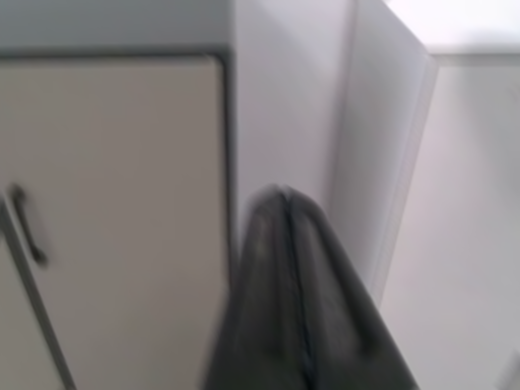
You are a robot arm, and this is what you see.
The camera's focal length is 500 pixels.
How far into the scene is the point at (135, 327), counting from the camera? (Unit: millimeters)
About 602 mm
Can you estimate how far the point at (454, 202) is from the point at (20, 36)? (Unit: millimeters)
About 432 mm
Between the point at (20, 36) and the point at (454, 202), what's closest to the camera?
The point at (20, 36)
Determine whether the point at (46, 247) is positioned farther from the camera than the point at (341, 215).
No
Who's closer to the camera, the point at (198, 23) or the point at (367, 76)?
The point at (198, 23)
